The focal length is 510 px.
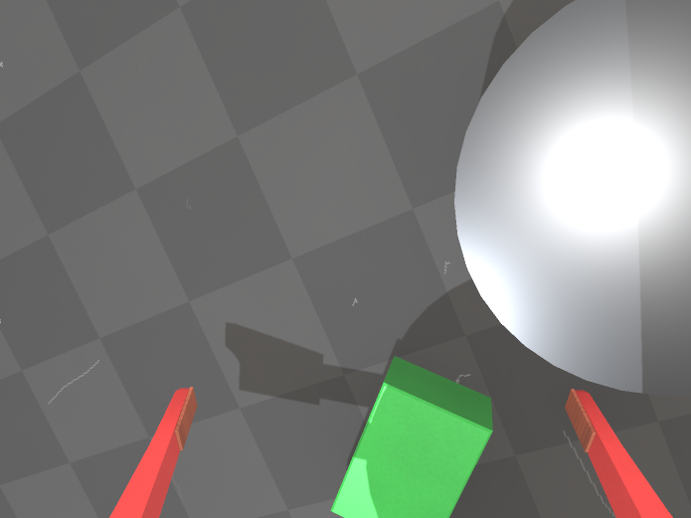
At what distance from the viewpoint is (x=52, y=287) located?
180mm

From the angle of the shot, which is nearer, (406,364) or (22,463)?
(406,364)

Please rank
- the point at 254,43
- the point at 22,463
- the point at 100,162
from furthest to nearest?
the point at 22,463 → the point at 100,162 → the point at 254,43

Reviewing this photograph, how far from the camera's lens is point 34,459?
0.655 ft

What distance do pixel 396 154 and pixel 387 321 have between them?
0.160 feet

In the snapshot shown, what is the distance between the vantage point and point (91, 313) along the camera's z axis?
178 mm

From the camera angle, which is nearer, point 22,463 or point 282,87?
point 282,87

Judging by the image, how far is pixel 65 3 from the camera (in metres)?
0.156

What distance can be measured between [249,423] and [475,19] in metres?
0.140

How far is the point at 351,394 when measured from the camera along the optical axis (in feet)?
0.524

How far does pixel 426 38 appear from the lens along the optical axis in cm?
13.3

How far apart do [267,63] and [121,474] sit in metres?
0.156

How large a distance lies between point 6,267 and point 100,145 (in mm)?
62

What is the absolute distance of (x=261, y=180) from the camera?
0.152 meters

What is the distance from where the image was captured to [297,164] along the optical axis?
0.149 metres

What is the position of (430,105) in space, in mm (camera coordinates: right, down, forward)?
(23, -41, 136)

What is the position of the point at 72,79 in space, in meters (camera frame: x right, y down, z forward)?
(-0.086, -0.057, 0.161)
